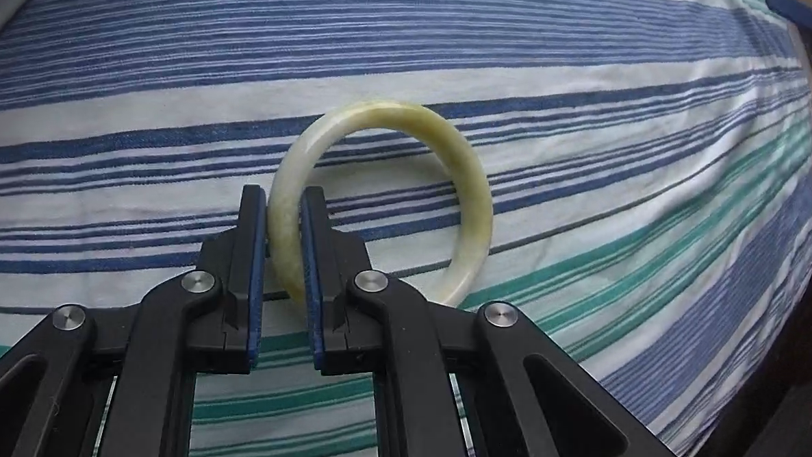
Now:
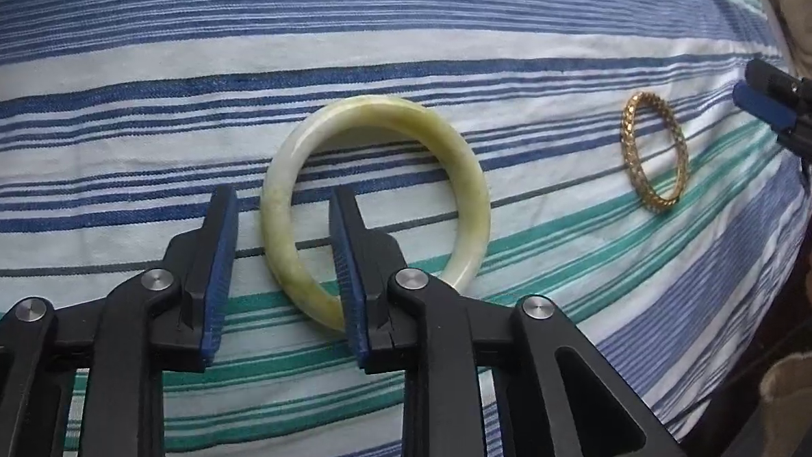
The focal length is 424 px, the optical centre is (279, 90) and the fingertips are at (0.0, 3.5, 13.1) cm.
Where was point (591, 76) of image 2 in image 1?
[604, 110]
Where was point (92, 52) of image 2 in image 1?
[95, 99]
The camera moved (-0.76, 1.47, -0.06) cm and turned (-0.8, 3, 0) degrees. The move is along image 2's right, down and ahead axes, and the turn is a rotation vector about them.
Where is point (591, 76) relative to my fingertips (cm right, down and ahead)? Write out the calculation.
Match in image 1: (604, 110)
Lens distortion: too large to triangulate
Depth by eye ≈ 17.5 cm
Right of the camera ≈ 16.1 cm
Down from the camera ≈ -0.8 cm
Offset = (right, down, depth) - fingertips = (16.1, -0.8, 17.5) - (0.0, 3.5, 13.1) = (16.1, -4.3, 4.4) cm
Is that point where the fingertips would close? no
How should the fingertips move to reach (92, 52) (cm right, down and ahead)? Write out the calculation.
Match in image 1: (95, 99)
Lens distortion: too large to triangulate
Depth by eye ≈ 14.1 cm
Right of the camera ≈ -6.7 cm
Down from the camera ≈ -1.4 cm
Offset = (right, down, depth) - fingertips = (-6.7, -1.4, 14.1) - (0.0, 3.5, 13.1) = (-6.7, -4.9, 1.0) cm
Is that point where the fingertips would close? no
